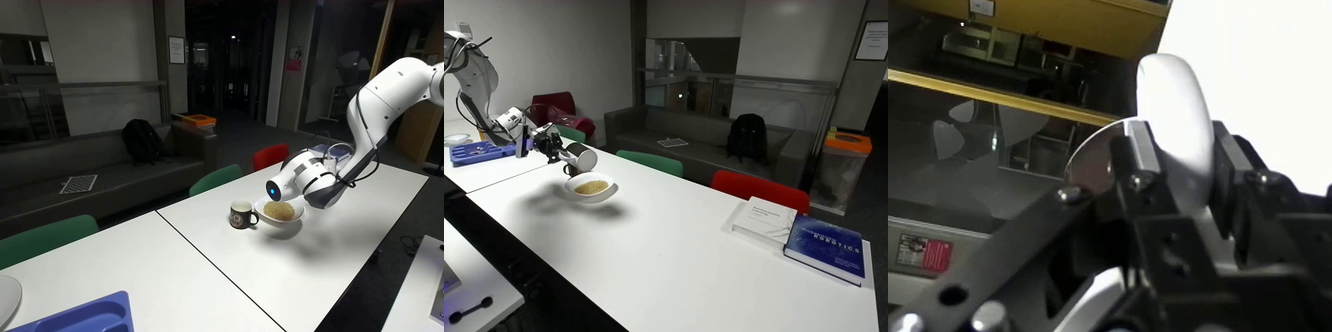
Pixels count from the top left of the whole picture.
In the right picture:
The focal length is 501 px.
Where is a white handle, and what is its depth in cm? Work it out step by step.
Position in the image: (1177, 123)
Endpoints: (1154, 140), (1210, 120)
Apparent size = √((1210 − 1154)² + (140 − 120)²) = 59 px
Actual size ≈ 1.9 cm
Depth = focal length × actual size ÷ apparent size = 501 × 1.9 ÷ 59 = 16.1 cm
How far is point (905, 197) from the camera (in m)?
4.483
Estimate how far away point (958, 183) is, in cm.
479.5
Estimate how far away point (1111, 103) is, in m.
4.904
